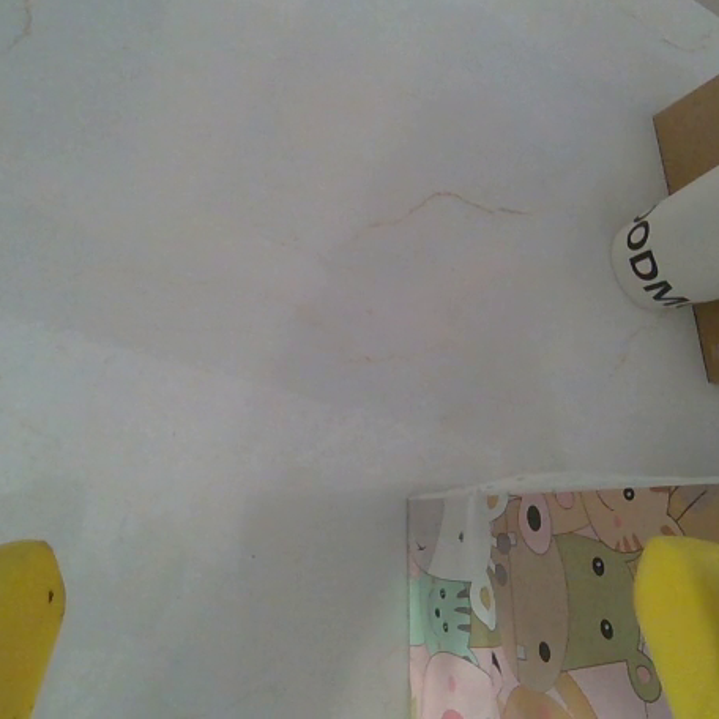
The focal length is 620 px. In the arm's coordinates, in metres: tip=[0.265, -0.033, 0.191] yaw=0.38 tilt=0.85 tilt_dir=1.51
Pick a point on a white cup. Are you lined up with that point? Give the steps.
White cup: at (718, 238)
Spot straight below the gripper: (153, 548)
Gap right in the image ≈ 0.272 m
Gap up in the image ≈ 0.156 m
Image right, in the arm's axes = (cos(yaw), sin(yaw)) = (cos(0.38), sin(0.38)) = (0.929, 0.371)
Image up, in the arm's axes = (-sin(yaw), cos(yaw)) = (-0.371, 0.929)
Move = gap right × image right + gap up × image up = 0.272 × (0.929, 0.371) + 0.156 × (-0.371, 0.929) = (0.195, 0.246) m
New position = tip + move = (0.265, -0.033) + (0.195, 0.246) = (0.460, 0.213) m
Distance to move = √(0.195² + 0.246²) = 0.314 m
Lined up (within 0.02 m)? 0.314 ≥ 0.02, so no
